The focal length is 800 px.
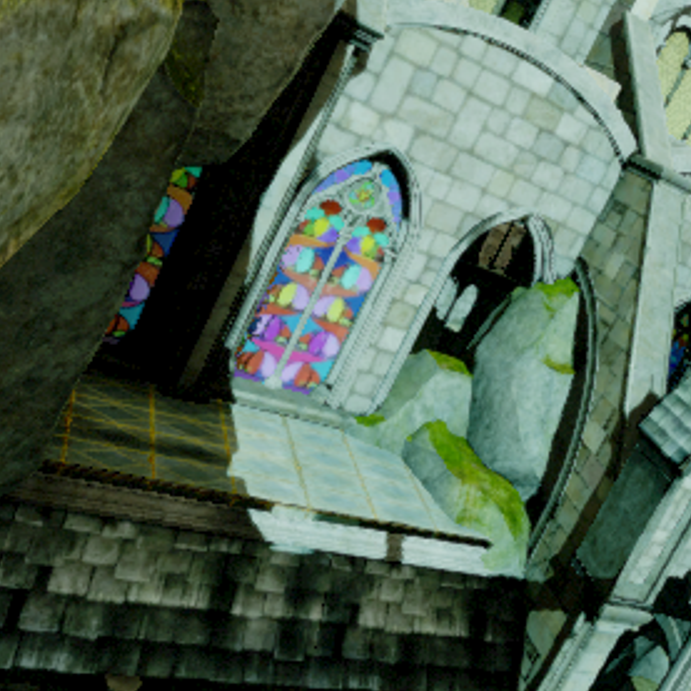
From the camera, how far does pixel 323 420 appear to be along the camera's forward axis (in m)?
14.2

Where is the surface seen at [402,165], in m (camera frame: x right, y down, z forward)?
(0.97, -2.93, 12.79)

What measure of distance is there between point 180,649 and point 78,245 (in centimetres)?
676

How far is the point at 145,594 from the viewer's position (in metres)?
11.0

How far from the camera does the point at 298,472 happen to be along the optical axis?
41.6 feet

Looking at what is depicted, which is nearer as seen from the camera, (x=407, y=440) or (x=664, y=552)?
(x=664, y=552)

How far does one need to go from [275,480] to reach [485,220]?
532cm

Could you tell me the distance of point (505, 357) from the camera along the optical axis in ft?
45.8

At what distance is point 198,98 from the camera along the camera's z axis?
19.5 feet

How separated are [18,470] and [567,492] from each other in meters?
8.62

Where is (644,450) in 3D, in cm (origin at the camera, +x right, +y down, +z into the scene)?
(437, 153, 1128)

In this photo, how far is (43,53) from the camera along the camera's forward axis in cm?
128

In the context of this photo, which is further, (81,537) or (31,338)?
(81,537)

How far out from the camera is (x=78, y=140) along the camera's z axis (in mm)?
1581

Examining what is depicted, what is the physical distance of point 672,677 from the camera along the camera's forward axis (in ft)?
67.2

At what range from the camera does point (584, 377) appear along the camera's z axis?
13.8m

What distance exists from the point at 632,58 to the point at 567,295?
4.91 metres

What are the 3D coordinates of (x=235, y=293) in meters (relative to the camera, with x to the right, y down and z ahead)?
(-1.53, -0.86, 12.65)

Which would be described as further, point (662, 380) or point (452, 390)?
point (452, 390)

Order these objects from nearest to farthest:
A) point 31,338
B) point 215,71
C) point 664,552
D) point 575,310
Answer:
1. point 31,338
2. point 215,71
3. point 664,552
4. point 575,310

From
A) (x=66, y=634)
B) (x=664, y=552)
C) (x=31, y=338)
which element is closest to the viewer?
(x=31, y=338)

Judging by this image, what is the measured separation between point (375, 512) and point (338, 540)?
2.34 ft

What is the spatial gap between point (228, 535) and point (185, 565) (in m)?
0.60
